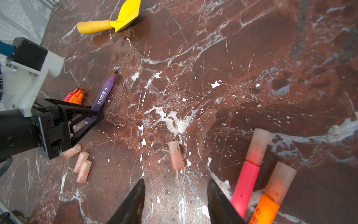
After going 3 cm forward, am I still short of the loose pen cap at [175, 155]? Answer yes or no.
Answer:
yes
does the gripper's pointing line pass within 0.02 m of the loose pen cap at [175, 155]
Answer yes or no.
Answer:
no
